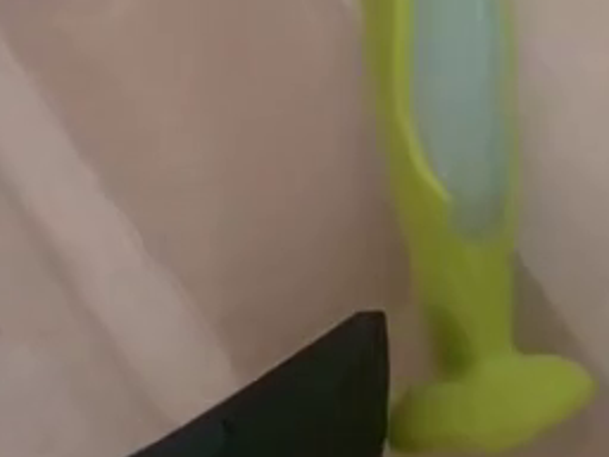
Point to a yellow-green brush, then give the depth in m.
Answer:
(436, 94), 0.109 m

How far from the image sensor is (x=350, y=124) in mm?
130

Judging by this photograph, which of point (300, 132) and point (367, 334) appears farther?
point (300, 132)

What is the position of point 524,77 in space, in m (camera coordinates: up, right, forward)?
(0.025, 0.036, 0.125)

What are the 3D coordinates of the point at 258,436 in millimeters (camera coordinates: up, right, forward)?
(-19, -4, 73)

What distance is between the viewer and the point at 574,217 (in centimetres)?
12.3

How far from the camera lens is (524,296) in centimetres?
12.3

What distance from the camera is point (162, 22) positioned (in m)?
0.136

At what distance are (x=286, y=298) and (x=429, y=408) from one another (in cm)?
3.3

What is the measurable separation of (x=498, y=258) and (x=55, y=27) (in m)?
0.082

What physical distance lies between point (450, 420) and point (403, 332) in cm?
2.3

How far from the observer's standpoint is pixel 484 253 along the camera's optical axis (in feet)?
0.349

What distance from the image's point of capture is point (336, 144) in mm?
130

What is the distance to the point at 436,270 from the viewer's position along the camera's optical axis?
10.8 cm

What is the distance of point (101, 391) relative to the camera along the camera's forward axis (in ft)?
0.440

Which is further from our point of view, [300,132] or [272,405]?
[300,132]

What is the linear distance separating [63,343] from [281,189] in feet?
0.140

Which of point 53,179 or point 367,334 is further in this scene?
point 53,179
